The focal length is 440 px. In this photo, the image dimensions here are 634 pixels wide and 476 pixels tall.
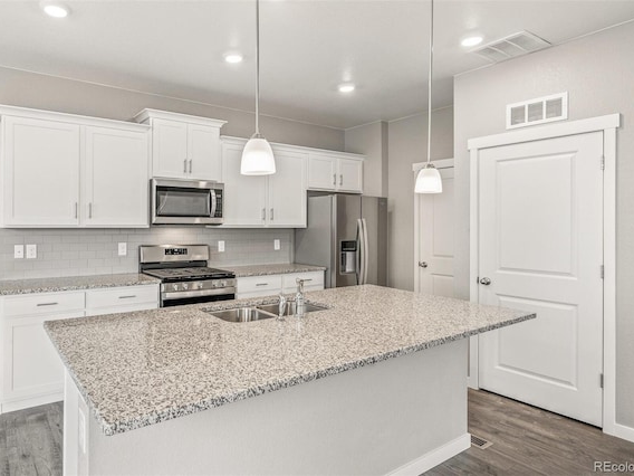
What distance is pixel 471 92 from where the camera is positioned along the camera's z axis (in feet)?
12.3

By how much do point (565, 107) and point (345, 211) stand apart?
2.30m

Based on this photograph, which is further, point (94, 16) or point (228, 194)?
point (228, 194)

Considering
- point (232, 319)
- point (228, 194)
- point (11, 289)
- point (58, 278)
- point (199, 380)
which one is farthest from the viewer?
point (228, 194)

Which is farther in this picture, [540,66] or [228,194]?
[228,194]

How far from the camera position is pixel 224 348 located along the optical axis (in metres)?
1.72

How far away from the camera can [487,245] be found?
12.0ft

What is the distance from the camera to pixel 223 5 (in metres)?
2.67

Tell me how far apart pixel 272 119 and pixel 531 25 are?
3.06 metres

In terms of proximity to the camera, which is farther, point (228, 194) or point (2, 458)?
point (228, 194)

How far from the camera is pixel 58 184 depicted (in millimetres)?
3530

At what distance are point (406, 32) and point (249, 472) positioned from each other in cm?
281

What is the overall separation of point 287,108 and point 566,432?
3922mm

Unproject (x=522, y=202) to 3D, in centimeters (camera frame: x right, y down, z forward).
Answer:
(158, -27, 343)

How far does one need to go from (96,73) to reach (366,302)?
9.88ft

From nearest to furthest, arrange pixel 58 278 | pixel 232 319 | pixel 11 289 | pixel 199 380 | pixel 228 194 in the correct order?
pixel 199 380 → pixel 232 319 → pixel 11 289 → pixel 58 278 → pixel 228 194

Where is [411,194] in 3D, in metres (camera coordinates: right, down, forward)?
(1.10, -0.50, 5.20)

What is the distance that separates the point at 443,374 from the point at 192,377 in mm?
1670

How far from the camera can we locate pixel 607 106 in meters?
2.97

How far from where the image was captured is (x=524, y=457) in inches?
105

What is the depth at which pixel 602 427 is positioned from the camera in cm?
301

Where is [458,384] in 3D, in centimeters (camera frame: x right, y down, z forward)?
(84, 88, 267)

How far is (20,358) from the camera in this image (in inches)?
127
